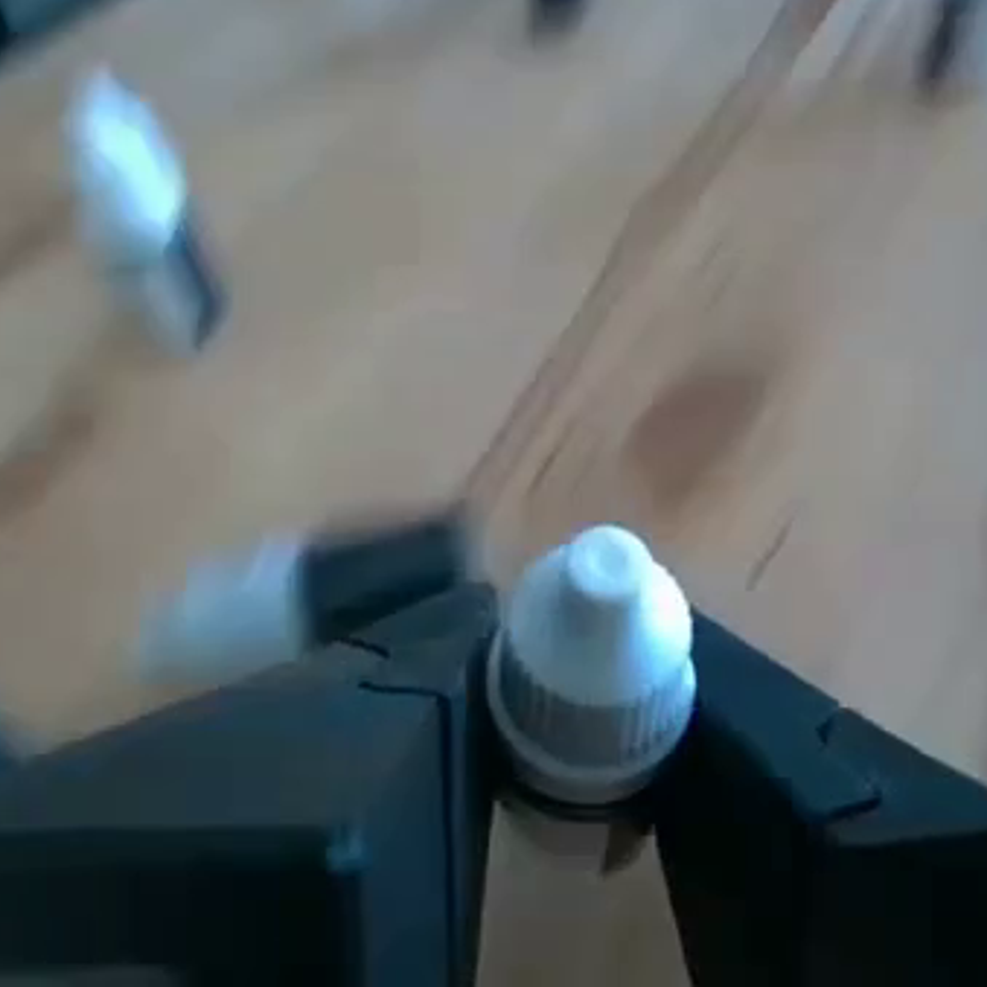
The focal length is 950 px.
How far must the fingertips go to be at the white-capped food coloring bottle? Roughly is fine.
~3 centimeters

